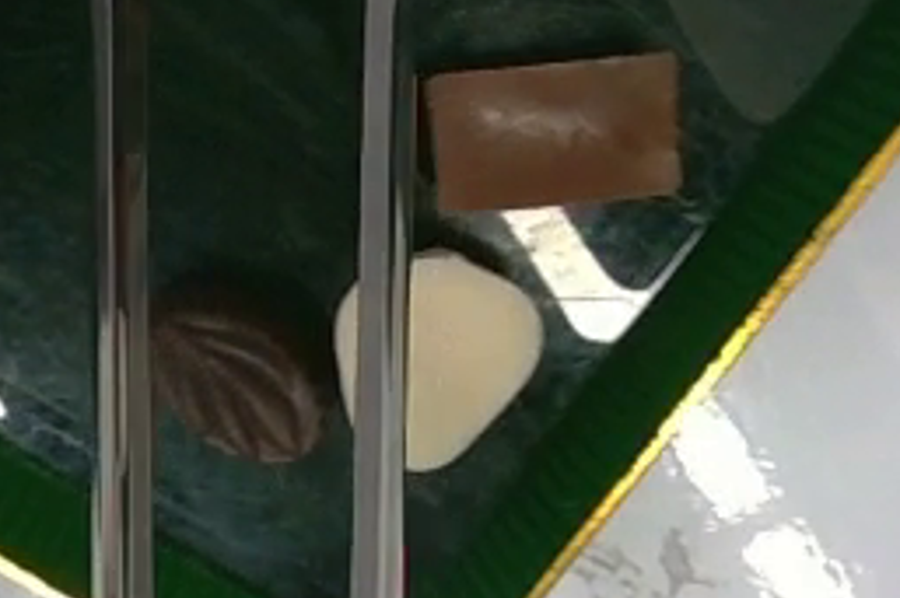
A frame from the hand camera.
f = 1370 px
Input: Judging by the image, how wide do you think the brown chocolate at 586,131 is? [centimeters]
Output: Around 2.1 centimeters
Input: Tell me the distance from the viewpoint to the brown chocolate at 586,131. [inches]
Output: Around 7.9 inches
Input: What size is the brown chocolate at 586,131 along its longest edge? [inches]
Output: Around 1.4 inches
